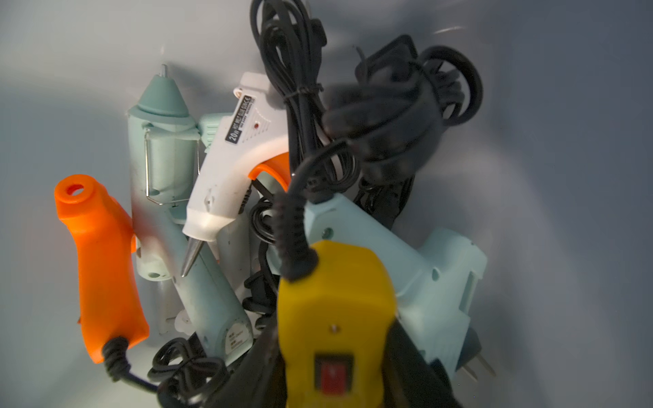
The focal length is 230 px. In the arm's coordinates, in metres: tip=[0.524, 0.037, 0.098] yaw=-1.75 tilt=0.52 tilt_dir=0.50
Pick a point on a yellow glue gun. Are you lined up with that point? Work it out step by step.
Yellow glue gun: pixel (335, 303)
Where the gripper would land: (337, 328)
Gap right in the picture ≈ 0.008 m
Gap up in the picture ≈ 0.025 m
Picture right, in the arm's axes = (cos(yaw), sin(yaw)) = (cos(-1.75), sin(-1.75)) = (-0.178, -0.984)
Picture up, in the arm's axes = (-sin(yaw), cos(yaw)) = (0.984, -0.178)
Move = gap right × picture right + gap up × picture up = 0.008 × (-0.178, -0.984) + 0.025 × (0.984, -0.178) = (0.023, -0.012) m
New position = tip + move = (0.524, 0.037) + (0.023, -0.012) = (0.547, 0.025) m
Length of the move = √(0.023² + (-0.012)²) = 0.026 m
Lined up (within 0.02 m)? 0.026 ≥ 0.02, so no
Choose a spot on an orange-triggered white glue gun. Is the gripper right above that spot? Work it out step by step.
Orange-triggered white glue gun: pixel (240, 148)
Where the gripper would land: (337, 328)
Gap right in the picture ≈ -0.061 m
Gap up in the picture ≈ 0.072 m
Picture right, in the arm's axes = (cos(yaw), sin(yaw)) = (cos(-1.75), sin(-1.75)) = (-0.178, -0.984)
Picture up, in the arm's axes = (-sin(yaw), cos(yaw)) = (0.984, -0.178)
Move = gap right × picture right + gap up × picture up = -0.061 × (-0.178, -0.984) + 0.072 × (0.984, -0.178) = (0.082, 0.047) m
New position = tip + move = (0.524, 0.037) + (0.082, 0.047) = (0.606, 0.084) m
Length of the move = √(0.082² + 0.047²) = 0.095 m
Lined up (within 0.02 m)? 0.095 ≥ 0.02, so no
